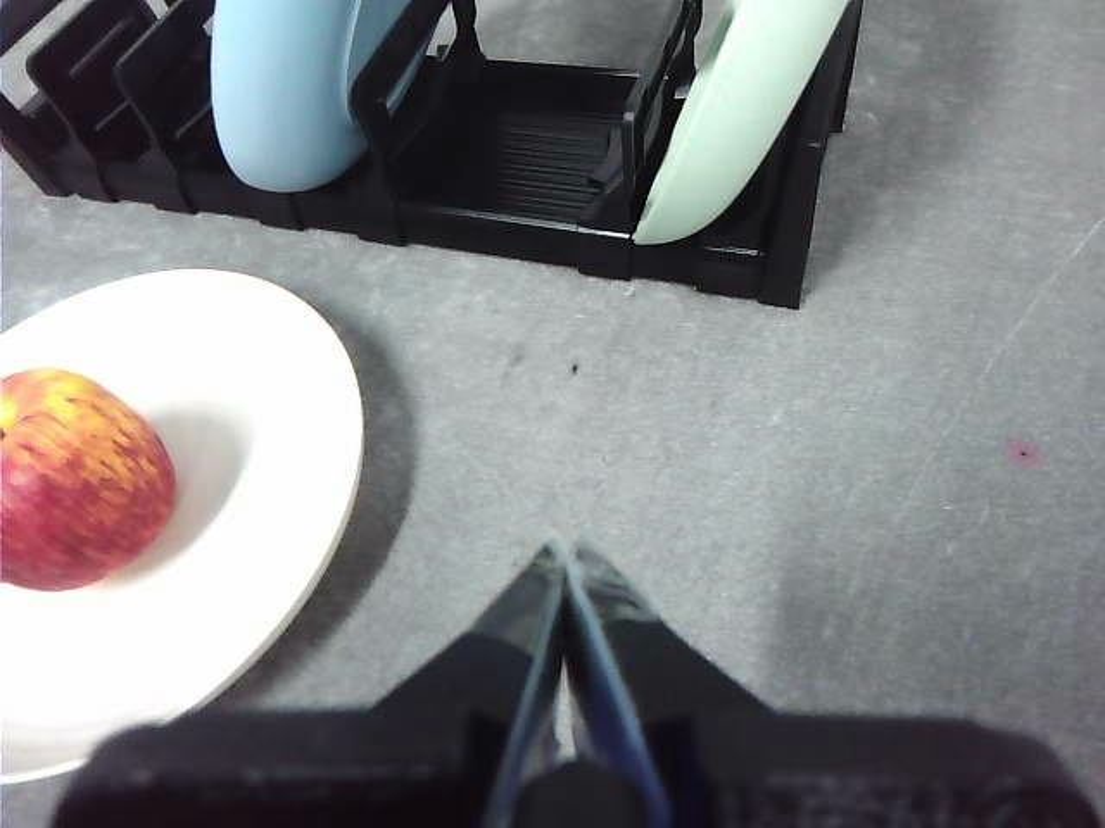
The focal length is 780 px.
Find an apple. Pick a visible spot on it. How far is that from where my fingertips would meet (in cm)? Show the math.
Where the fingertips would meet: at (565, 562), depth ~ 13.4 cm
Apple: at (78, 478), depth ~ 24.8 cm
Forward = object depth - fingertip depth = 24.8 - 13.4 = 11.4 cm
Right of the fingertips ~ -15.4 cm
Down from the fingertips ~ -0.5 cm
Total distance = sqrt(forward**2 + right**2 + down**2) = sqrt(11.4**2 + (-15.4)**2 + (-0.5)**2) = 19.2 cm
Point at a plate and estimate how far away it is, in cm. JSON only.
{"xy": [259, 449], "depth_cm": 30.1}
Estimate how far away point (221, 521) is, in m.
0.288
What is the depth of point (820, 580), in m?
0.247
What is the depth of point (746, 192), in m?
0.281
